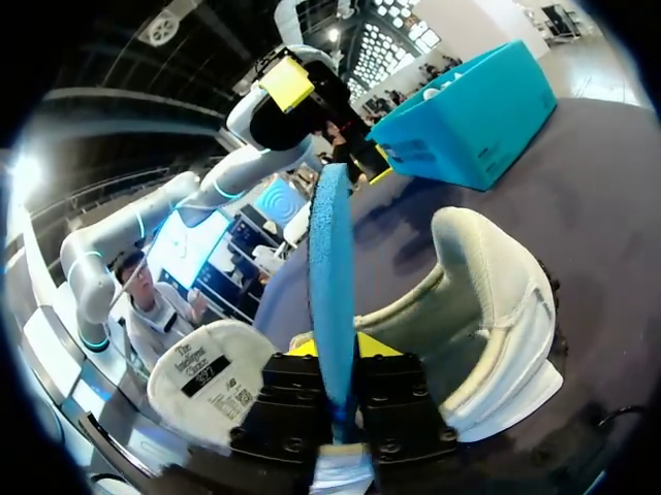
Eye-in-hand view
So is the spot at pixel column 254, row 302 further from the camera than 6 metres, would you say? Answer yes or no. no
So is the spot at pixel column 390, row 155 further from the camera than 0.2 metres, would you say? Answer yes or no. yes
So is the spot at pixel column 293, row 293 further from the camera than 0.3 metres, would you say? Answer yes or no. yes
